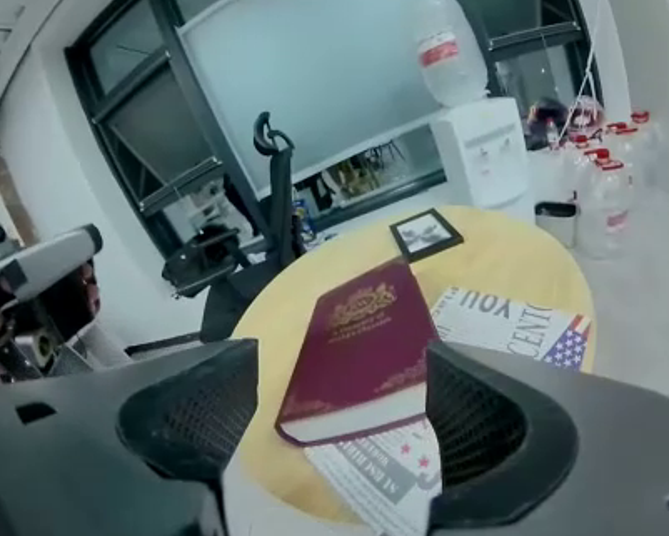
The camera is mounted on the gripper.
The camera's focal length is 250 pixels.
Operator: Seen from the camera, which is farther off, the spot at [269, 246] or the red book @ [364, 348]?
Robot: spot at [269, 246]
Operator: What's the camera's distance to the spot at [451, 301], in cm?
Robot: 29.7
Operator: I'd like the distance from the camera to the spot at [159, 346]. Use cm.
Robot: 204.6
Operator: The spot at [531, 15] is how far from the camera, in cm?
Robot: 92.5
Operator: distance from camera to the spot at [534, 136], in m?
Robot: 1.310
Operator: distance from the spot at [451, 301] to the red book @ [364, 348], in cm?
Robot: 13.0
